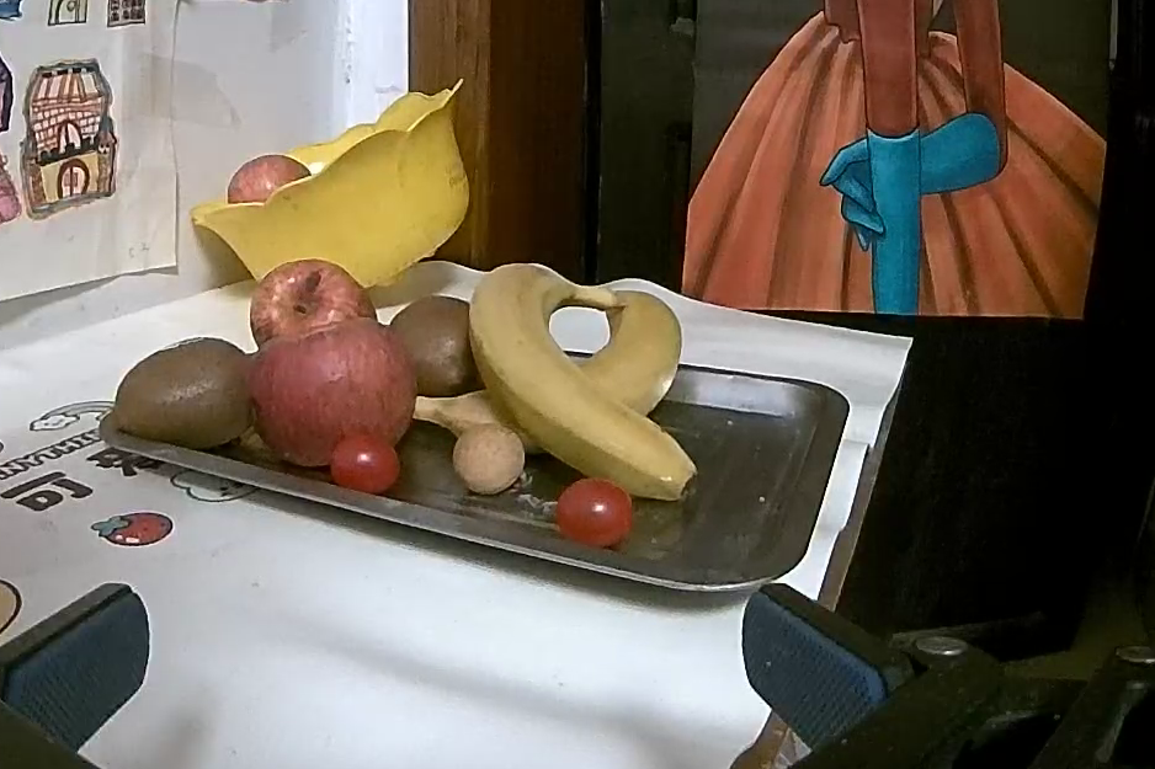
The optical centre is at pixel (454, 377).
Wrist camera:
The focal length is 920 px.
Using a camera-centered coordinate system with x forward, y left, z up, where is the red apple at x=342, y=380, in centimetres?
(35.6, 4.0, -0.3)

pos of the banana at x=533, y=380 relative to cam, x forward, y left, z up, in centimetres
(35.1, -3.4, -0.3)

